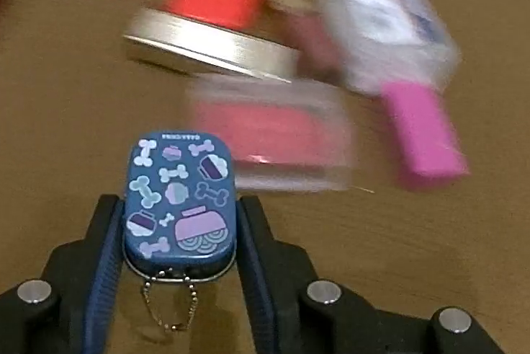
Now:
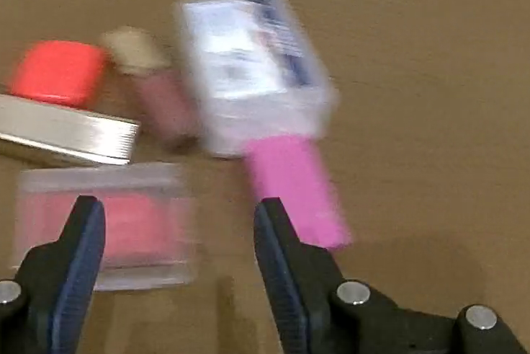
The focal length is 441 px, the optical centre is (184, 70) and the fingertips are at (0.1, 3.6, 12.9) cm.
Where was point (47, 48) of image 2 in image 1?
out of view
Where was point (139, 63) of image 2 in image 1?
[291, 3]
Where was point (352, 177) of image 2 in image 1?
[464, 128]
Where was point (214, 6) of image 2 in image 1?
out of view
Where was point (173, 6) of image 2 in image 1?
out of view
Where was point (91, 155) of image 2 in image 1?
[254, 72]
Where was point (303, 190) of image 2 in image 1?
[431, 131]
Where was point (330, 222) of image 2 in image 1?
[454, 154]
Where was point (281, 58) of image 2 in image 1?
[414, 17]
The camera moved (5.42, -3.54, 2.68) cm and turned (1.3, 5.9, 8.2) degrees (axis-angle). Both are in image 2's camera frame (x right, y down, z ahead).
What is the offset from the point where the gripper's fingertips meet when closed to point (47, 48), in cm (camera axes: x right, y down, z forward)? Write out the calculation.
Match in image 1: out of view, so can't triangulate
Depth ≈ 23.7 cm
Right of the camera ≈ -7.6 cm
Down from the camera ≈ -1.2 cm
Offset = (right, down, depth) - fingertips = (-7.6, -1.2, 23.7) - (0.1, 3.6, 12.9) = (-7.7, -4.8, 10.8) cm
If I closed now, would that point be between the fingertips? no
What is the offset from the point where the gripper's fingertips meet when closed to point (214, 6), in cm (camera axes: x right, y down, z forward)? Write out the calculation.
Match in image 1: out of view, so can't triangulate
Depth ≈ 23.2 cm
Right of the camera = (x - centre x) · depth / focal length = (214 - 184) · 23.2 / 441 = 1.6 cm
Down from the camera = (y - centre y) · depth / focal length = (6 - 70) · 23.2 / 441 = -3.4 cm
Offset = (right, down, depth) - fingertips = (1.6, -3.4, 23.2) - (0.1, 3.6, 12.9) = (1.5, -7.0, 10.3) cm
If I closed now, would that point be between the fingertips? no
